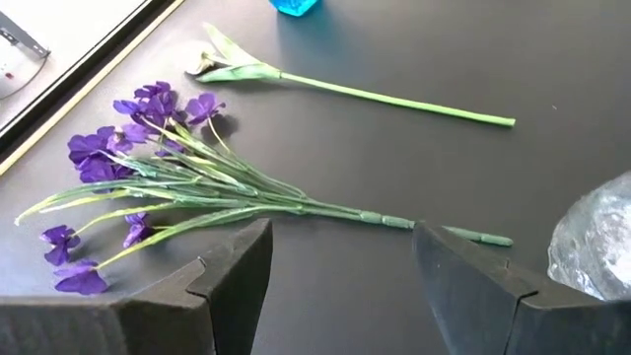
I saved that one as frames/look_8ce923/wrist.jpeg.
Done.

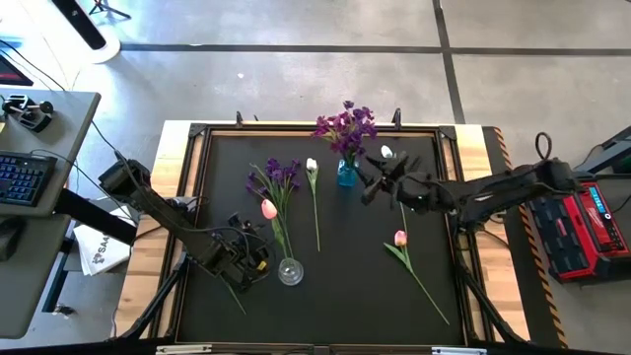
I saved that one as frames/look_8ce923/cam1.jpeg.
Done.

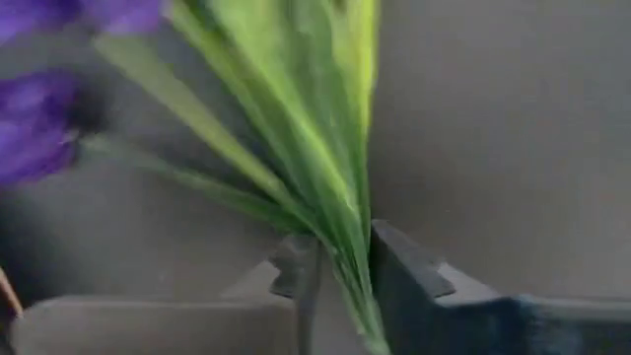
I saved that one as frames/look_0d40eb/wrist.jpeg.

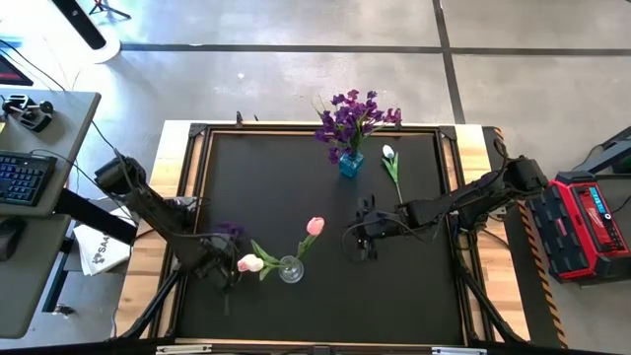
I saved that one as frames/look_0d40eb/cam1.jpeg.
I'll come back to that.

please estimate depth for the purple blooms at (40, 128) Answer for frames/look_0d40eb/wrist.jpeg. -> 9.2 cm.
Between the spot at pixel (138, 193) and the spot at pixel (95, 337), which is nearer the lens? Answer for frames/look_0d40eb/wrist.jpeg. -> The spot at pixel (95, 337).
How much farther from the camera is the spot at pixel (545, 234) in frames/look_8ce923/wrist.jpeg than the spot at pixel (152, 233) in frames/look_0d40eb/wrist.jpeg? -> 6.9 cm.
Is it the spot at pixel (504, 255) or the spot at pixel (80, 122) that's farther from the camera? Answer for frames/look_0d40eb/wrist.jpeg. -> The spot at pixel (504, 255).
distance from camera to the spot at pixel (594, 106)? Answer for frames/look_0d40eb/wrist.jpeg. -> 10.3 cm.
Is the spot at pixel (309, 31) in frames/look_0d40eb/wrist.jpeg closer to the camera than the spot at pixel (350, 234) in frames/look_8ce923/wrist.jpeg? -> Yes.
